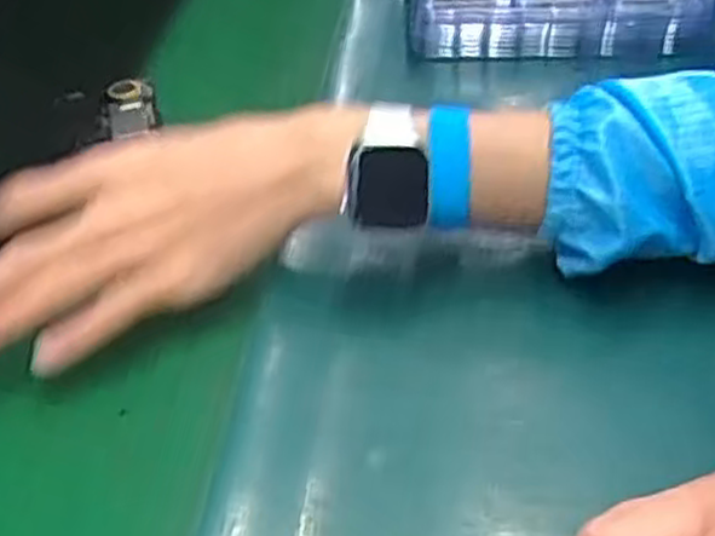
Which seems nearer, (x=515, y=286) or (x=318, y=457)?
(x=318, y=457)

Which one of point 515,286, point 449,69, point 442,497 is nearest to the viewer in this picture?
point 442,497

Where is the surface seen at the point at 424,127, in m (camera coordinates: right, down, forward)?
(0.031, -0.066, 0.444)

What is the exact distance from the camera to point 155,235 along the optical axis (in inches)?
17.70

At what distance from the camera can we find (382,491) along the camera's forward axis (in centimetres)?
39.7

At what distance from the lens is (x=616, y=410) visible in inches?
16.64

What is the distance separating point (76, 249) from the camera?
1.441ft

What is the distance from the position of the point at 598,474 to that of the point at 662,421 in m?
0.044

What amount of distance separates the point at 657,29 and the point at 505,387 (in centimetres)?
31.4

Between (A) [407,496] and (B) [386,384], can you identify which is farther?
(B) [386,384]

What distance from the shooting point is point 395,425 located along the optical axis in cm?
42.3

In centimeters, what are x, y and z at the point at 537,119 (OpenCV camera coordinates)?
(8.6, -7.1, 44.7)

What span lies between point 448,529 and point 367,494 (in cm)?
3.7

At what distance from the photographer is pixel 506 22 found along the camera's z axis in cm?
62.5

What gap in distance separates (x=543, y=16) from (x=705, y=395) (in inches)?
12.10

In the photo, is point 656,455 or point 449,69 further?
point 449,69

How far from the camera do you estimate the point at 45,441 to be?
44.9 centimetres

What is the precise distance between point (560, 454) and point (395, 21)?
41.2 centimetres

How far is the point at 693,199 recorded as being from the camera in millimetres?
421

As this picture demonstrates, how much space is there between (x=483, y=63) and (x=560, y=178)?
22.4 centimetres

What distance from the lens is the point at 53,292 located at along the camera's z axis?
438mm

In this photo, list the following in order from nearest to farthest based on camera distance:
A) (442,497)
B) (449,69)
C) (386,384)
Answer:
(442,497), (386,384), (449,69)

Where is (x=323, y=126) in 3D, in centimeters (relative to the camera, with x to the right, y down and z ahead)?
(-1.6, -6.7, 45.4)
